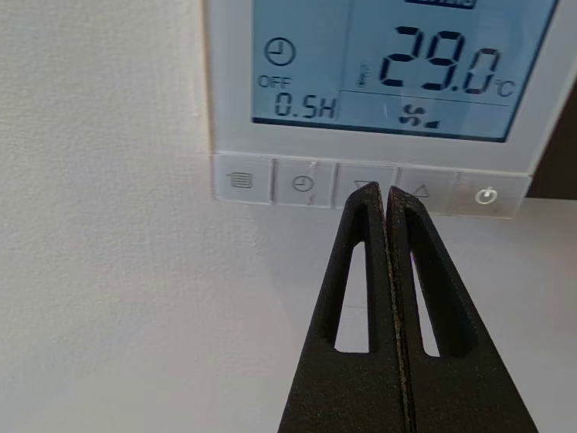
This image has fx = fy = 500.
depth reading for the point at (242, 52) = 4.4 inches
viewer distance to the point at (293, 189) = 5.3 inches
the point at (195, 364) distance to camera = 8.3 inches
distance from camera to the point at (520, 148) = 4.8 inches
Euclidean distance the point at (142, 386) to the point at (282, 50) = 6.6 inches
